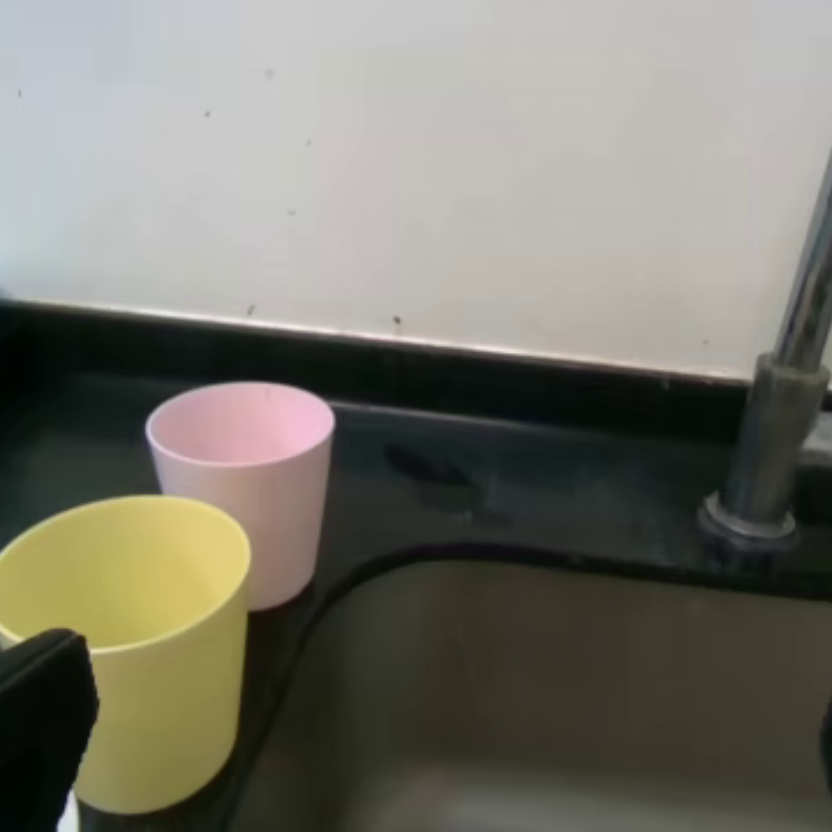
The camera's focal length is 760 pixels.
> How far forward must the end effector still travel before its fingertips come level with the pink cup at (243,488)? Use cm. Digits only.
16.0
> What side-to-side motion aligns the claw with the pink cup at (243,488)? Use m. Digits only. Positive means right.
-0.097
